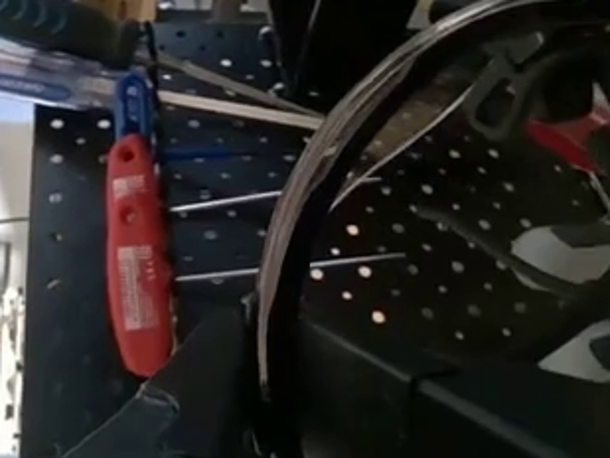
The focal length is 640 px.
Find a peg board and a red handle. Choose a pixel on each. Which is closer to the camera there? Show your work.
Peg board: at (437, 297), depth ~ 30.0 cm
Red handle: at (139, 269), depth ~ 26.8 cm
Depths: 26.8 < 30.0
Answer: red handle
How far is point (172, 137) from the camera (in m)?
0.326
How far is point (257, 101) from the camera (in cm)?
35.6
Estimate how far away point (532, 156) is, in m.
0.357
